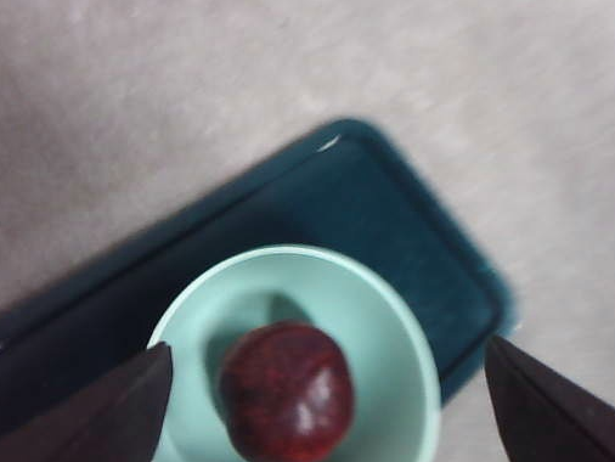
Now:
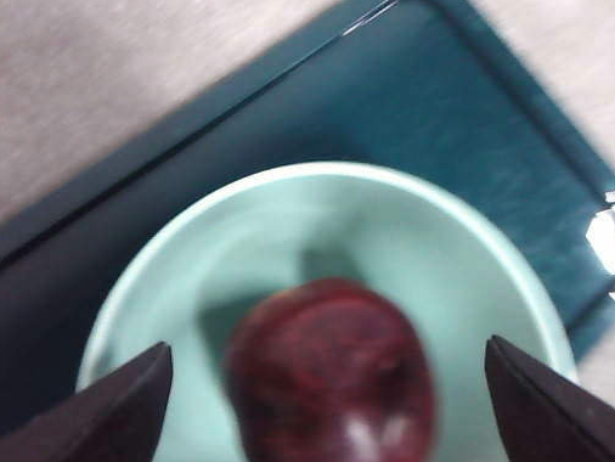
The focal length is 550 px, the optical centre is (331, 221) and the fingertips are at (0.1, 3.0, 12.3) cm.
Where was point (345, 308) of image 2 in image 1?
[299, 334]
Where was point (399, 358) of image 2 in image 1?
[331, 365]
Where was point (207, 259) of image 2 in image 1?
[209, 307]
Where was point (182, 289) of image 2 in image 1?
[193, 327]
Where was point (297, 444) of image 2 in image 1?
[265, 415]
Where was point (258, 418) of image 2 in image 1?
[241, 402]
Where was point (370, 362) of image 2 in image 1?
[312, 367]
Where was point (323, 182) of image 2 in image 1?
[289, 258]
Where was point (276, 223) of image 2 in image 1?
[255, 285]
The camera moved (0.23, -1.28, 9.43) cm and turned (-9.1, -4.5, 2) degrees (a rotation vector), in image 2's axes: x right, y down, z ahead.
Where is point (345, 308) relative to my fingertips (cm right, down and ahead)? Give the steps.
In image 1: (299, 334)
Lens distortion: small
Corrected for the turn = (299, 334) rotated by (9.1, 4.5, -2) degrees = (345, 245)
Disparity in y = 245 - 308 = -63 px
Pixels from centre = 245 - 221 = 24 px
Depth = (focal length * move down - pixels from centre * move ahead) / disparity = (550 * (-1.28) - 24 * 9.43) / (-63) = (-704 - 226.32) / (-63) = -930.32 / (-63) = 14.8 cm
Right of the camera = (x - centre x) * depth / focal length = (345 - 331) * 14.8 / 550 = 0.4 cm
Down from the camera = (y - centre y) * depth / focal length = (308 - 221) * 14.8 / 550 = 2.3 cm
From the fingertips = (right, down, depth) - fingertips = (0.4, 2.3, 14.8) - (0.1, 3.0, 12.3) = (0.3, -0.7, 2.5) cm
Between the fingers? no
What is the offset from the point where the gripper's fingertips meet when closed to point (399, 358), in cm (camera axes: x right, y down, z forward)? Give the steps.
In image 1: (331, 365)
Lens distortion: small
Corrected for the turn = (331, 365) rotated by (9.1, 4.5, -2) degrees = (377, 274)
Disparity in y = 274 - 358 = -84 px
Pixels from centre = 274 - 221 = 53 px
Depth = (focal length * move down - pixels from centre * move ahead) / disparity = (550 * (-1.28) - 53 * 9.43) / (-84) = (-704 - 499.79) / (-84) = -1203.79 / (-84) = 14.3 cm
Right of the camera = (x - centre x) * depth / focal length = (399 - 331) * 14.3 / 550 = 1.8 cm
Down from the camera = (y - centre y) * depth / focal length = (358 - 221) * 14.3 / 550 = 3.6 cm
From the fingertips = (right, down, depth) - fingertips = (1.8, 3.6, 14.3) - (0.1, 3.0, 12.3) = (1.7, 0.6, 2.0) cm
Between the fingers? no
